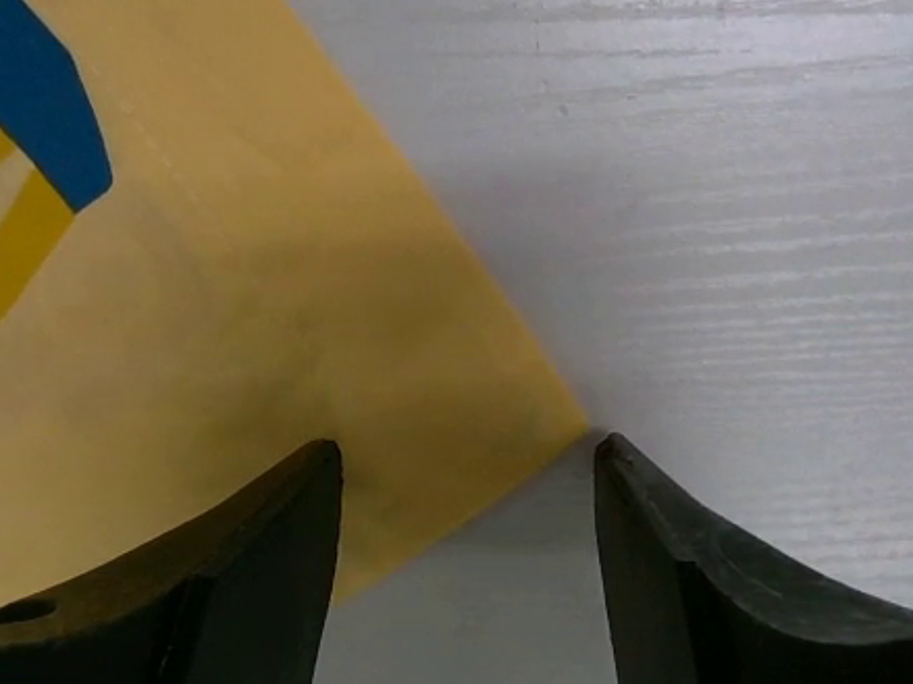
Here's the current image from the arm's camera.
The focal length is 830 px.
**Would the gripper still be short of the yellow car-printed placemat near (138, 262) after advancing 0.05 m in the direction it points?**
No.

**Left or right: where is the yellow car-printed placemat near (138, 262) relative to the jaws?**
Easy: left.

